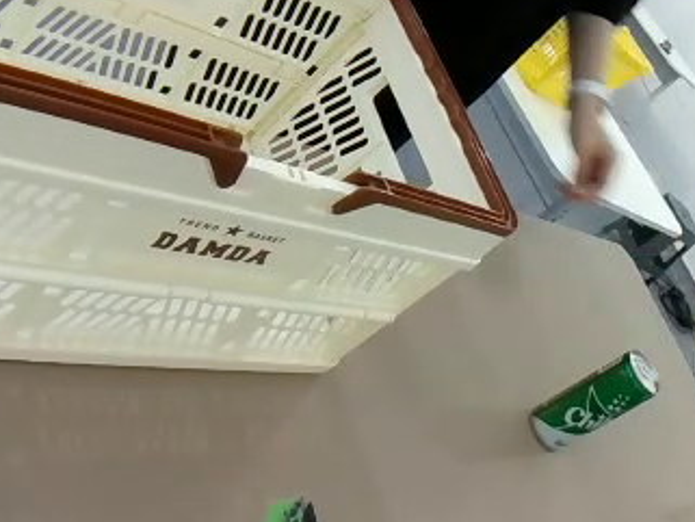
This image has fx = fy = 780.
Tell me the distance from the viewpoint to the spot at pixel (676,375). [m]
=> The camera's distance to the spot at pixel (676,375) comes out to 1.132 metres.
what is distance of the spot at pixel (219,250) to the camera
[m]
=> Relative to the camera, the spot at pixel (219,250) sits at a depth of 0.429 metres.
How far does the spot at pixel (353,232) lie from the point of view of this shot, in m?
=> Relative to the camera, the spot at pixel (353,232) sits at a depth of 0.450 metres.
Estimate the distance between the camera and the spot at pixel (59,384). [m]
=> The distance from the camera to the spot at pixel (59,384) is 0.461 metres.
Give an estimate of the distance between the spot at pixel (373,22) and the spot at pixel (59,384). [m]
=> A string stretched from the spot at pixel (373,22) to the spot at pixel (59,384) would measure 0.378 metres.
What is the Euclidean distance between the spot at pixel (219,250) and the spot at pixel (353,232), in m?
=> Going straight from the spot at pixel (219,250) to the spot at pixel (353,232) covers 0.078 metres.
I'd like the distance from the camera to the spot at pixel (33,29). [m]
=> The spot at pixel (33,29) appears at a camera distance of 0.538 metres.
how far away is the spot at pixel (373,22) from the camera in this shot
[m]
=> The camera is separated from the spot at pixel (373,22) by 0.635 metres.
